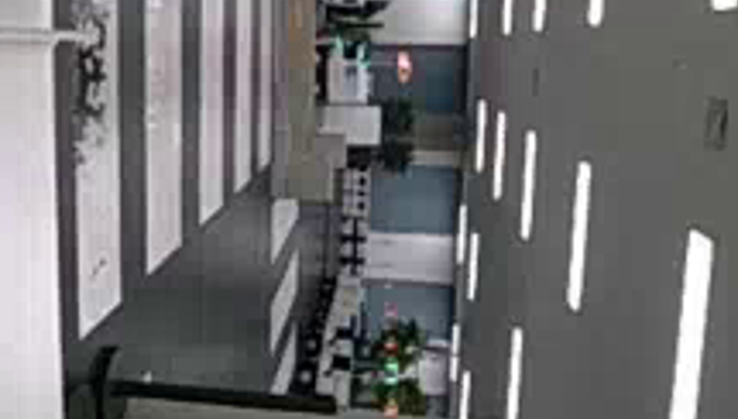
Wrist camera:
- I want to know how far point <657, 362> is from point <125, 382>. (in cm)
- 329.9 centimetres
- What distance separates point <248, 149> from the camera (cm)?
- 552.1 centimetres
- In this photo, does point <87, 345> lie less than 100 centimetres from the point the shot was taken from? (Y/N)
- N
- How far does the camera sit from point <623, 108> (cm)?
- 560.0 centimetres
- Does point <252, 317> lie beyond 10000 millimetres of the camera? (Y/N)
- N
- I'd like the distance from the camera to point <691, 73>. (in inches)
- 173.3 inches
